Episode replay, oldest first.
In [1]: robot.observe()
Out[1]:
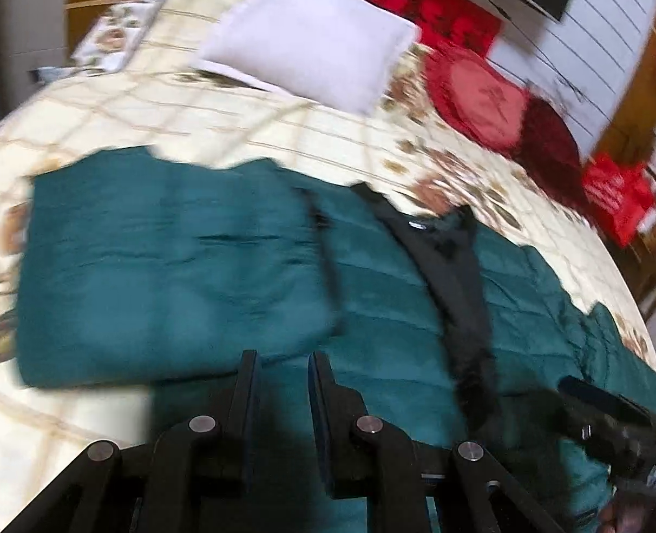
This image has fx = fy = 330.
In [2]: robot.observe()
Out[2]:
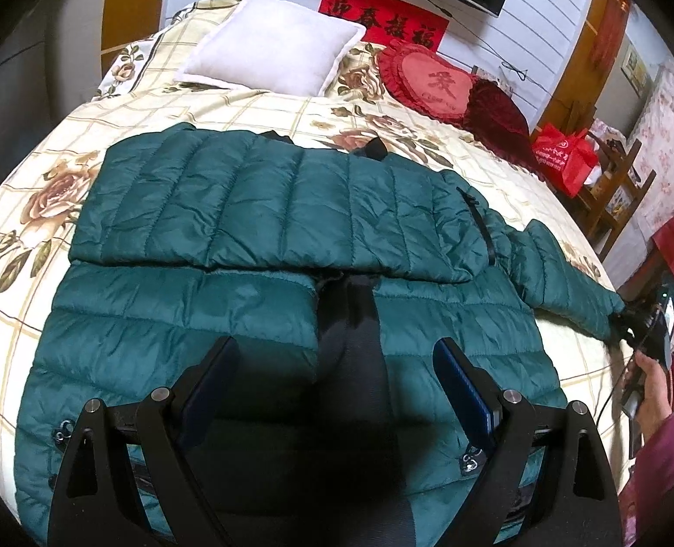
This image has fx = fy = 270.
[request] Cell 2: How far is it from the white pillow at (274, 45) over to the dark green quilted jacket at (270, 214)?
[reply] Around 24.2 in.
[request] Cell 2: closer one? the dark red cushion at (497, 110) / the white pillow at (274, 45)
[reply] The white pillow.
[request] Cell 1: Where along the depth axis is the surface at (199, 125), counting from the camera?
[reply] Around 16.5 in.
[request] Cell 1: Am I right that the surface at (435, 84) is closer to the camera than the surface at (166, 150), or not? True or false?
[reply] False.
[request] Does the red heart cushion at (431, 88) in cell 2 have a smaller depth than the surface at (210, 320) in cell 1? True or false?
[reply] False.
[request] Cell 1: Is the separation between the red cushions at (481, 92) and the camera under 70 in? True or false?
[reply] True.
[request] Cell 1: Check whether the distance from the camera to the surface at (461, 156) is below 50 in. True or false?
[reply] True.
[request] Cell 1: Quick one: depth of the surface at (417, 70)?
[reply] Around 34.2 in.
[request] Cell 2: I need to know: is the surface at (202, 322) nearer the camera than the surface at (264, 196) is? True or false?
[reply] True.
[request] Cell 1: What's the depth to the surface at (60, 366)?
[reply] Around 5.4 in.
